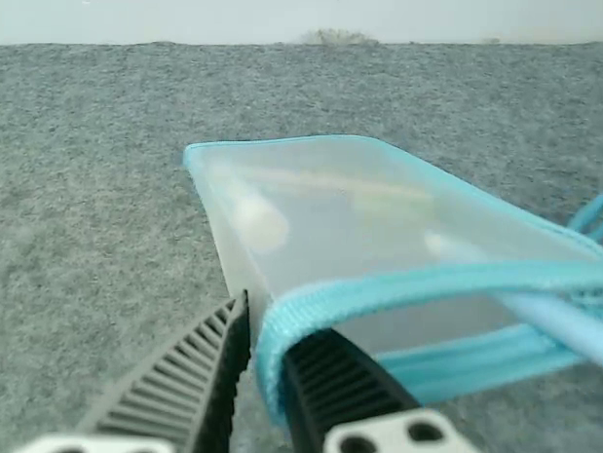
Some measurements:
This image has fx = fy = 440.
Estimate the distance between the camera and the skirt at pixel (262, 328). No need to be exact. I can't tell, because I don't see any skirt.
Do you have the pouch in sight? Yes or no? yes
Could you check if point (301, 239) is closer to the camera than 33 cm? Yes or no? yes
